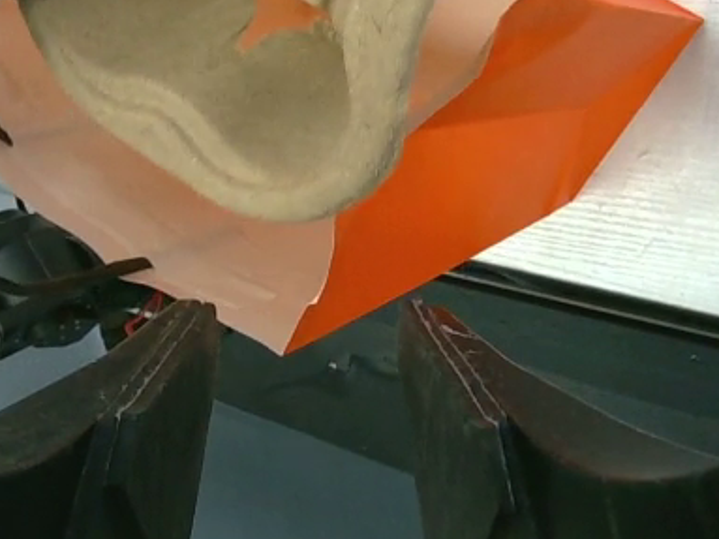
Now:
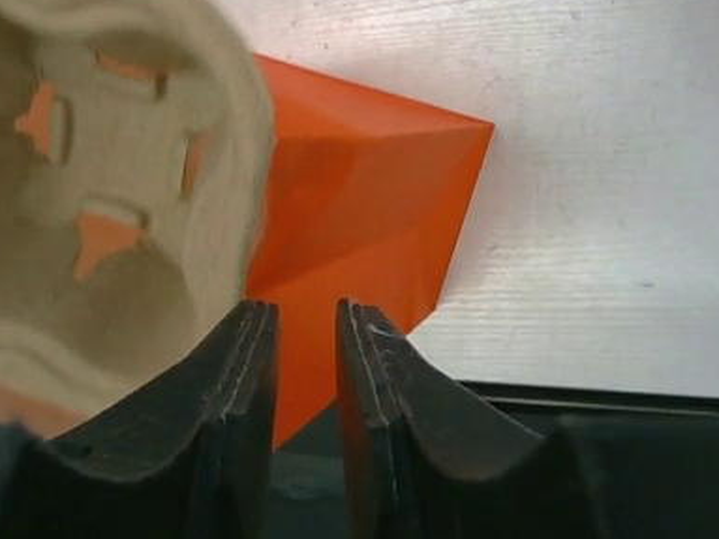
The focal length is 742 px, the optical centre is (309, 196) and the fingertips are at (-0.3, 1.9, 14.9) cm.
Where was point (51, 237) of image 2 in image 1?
[223, 2]
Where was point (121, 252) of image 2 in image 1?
[293, 32]
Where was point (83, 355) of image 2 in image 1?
[224, 135]
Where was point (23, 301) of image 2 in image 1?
[176, 63]
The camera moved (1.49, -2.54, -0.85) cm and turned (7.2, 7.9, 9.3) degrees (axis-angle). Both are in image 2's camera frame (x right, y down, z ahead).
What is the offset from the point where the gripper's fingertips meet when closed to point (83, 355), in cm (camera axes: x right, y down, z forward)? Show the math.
Match in image 1: (224, 135)
Lens distortion: small
With the camera's turn undone = (224, 135) rotated by (-7.2, -7.9, -9.3) degrees = (117, 251)
Disparity in y = 251 - 355 = -104 px
Pixels from centre = 251 - 196 = 55 px
Depth = (focal length * move down - pixels from centre * move ahead) / disparity = (742 * (-2.54) - 55 * (-0.85)) / (-104) = (-1884.68 - (-46.75)) / (-104) = -1837.93 / (-104) = 17.7 cm
Right of the camera = (x - centre x) * depth / focal length = (83 - 309) * 17.7 / 742 = -5.4 cm
Down from the camera = (y - centre y) * depth / focal length = (355 - 196) * 17.7 / 742 = 3.8 cm
From the fingertips = (right, down, depth) - fingertips = (-5.4, 3.8, 17.7) - (-0.3, 1.9, 14.9) = (-5.1, 1.9, 2.8) cm
Would closing now pinch that exact spot? no
